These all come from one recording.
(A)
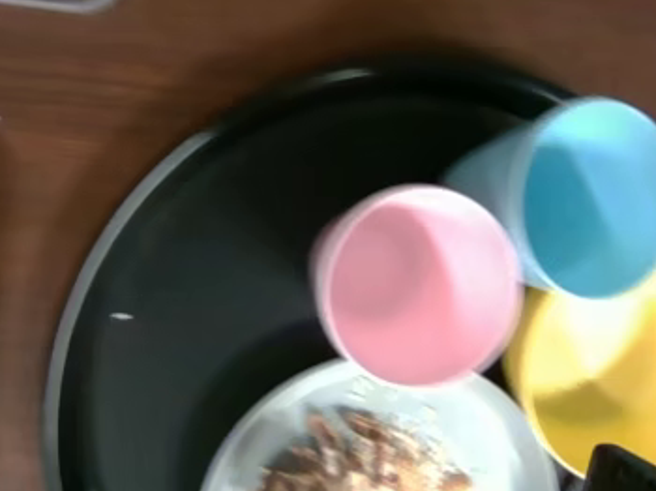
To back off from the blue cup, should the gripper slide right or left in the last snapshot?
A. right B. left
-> B
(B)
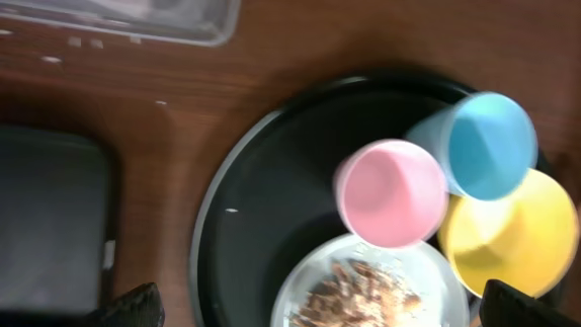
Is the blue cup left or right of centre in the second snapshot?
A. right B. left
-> A
